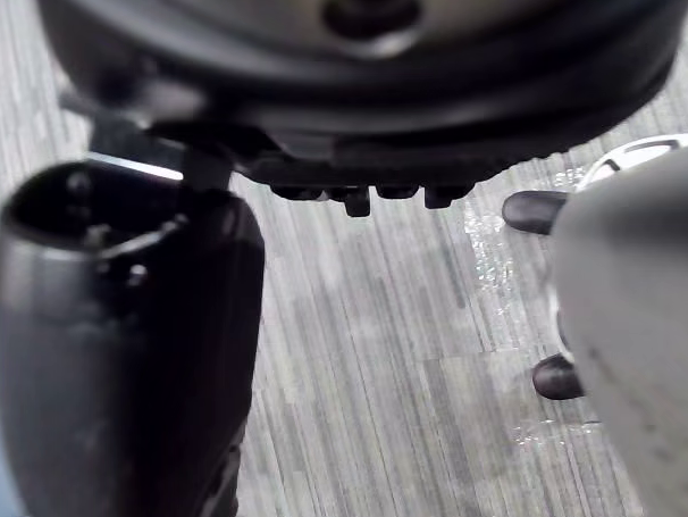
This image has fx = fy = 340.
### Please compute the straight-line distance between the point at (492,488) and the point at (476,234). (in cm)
Close to 44.8 centimeters.

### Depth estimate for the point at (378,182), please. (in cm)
The point at (378,182) sits about 7.4 centimeters away.

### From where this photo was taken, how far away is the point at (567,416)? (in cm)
56.0 centimeters or so.

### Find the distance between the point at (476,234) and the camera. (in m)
Depth: 0.589 meters.

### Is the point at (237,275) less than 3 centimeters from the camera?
Nope

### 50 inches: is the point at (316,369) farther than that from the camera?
Nope

